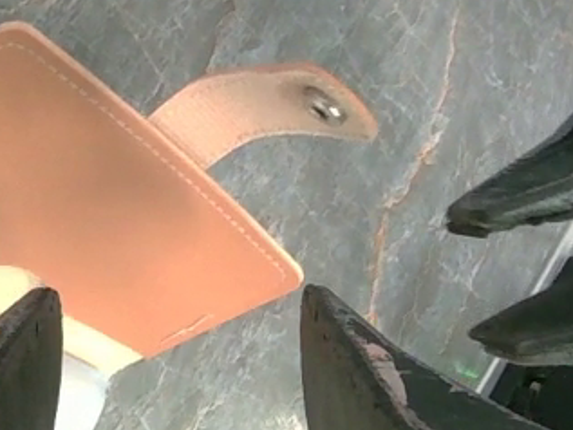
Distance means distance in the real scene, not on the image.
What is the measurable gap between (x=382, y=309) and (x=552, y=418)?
121mm

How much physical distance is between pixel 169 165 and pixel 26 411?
2.64 inches

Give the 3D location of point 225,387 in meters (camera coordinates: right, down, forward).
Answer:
(-0.023, 0.061, 0.279)

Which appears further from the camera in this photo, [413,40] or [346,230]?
[413,40]

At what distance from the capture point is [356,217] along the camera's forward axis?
0.33 m

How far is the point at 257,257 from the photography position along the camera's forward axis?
7.68 inches

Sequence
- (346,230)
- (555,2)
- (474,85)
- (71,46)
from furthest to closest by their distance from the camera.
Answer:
(555,2)
(474,85)
(346,230)
(71,46)

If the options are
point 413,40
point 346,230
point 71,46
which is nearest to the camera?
point 71,46

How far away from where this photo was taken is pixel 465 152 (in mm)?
395

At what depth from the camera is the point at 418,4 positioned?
1.192ft

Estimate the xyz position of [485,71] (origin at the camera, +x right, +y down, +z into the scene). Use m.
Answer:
(0.098, -0.072, 0.407)

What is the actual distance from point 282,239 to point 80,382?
0.10 metres

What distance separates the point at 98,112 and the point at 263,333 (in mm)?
159

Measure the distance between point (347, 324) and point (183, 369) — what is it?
0.15m

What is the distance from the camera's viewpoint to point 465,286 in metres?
0.40

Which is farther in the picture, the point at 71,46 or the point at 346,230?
the point at 346,230

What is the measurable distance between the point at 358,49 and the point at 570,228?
21.5 cm

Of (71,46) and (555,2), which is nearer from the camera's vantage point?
(71,46)

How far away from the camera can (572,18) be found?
1.570 ft

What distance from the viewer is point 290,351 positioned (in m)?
0.30

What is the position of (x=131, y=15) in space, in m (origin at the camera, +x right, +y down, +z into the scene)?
(-0.050, -0.064, 0.245)

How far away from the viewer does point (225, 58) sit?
0.28 metres

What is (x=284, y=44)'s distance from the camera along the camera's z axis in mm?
298
